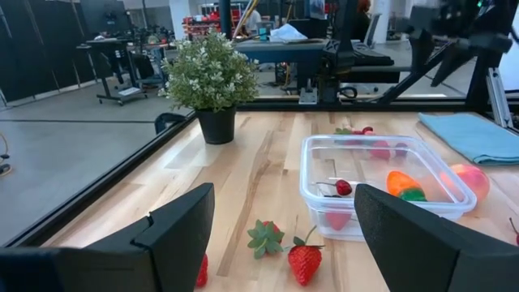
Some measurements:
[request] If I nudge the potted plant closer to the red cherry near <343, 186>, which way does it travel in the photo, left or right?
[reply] right
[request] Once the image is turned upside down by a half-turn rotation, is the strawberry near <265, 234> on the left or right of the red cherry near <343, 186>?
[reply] right
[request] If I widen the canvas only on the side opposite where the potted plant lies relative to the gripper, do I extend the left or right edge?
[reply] right
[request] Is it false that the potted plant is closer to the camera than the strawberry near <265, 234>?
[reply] yes
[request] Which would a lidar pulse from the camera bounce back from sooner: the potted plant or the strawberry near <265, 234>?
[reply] the strawberry
